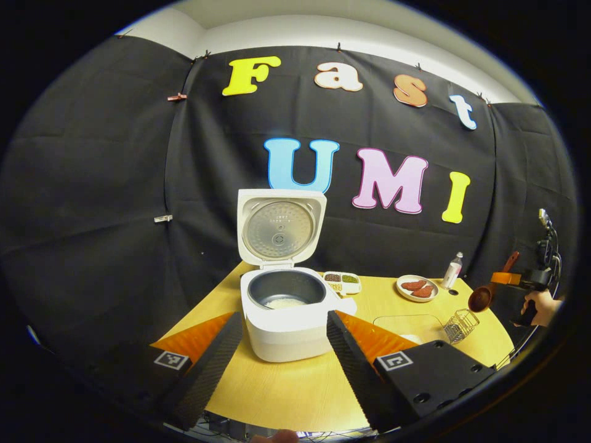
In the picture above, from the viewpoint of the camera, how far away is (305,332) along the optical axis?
0.305 m

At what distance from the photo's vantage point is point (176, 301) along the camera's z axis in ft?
2.931

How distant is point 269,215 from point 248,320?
0.301 meters

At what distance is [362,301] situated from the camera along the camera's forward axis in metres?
0.634

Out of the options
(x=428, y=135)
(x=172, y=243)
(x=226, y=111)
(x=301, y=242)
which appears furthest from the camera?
(x=172, y=243)

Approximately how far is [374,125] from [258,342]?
0.982m

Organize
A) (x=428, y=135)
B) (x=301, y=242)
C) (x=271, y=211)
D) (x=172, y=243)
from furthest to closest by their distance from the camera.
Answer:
(x=172, y=243) → (x=428, y=135) → (x=301, y=242) → (x=271, y=211)

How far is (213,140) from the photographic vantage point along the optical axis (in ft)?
2.700

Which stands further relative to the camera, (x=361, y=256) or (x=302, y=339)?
(x=361, y=256)

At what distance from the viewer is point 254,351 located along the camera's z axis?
1.153ft

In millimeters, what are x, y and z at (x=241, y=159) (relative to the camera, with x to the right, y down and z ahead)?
(-248, -334, 854)

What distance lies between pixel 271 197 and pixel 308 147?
471mm

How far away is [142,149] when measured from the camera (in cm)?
63.3

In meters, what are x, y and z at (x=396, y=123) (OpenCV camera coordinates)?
(0.477, -0.517, 0.720)

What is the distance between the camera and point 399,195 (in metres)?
0.808

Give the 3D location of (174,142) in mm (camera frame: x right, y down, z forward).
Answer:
(-616, -474, 802)

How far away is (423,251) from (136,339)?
1512mm

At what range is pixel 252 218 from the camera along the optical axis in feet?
1.656

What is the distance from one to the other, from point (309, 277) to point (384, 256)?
19.47 inches

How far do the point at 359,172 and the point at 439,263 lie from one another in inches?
27.56

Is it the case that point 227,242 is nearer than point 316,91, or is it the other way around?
point 316,91

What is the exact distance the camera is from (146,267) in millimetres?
711

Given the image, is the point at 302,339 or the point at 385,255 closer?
the point at 302,339
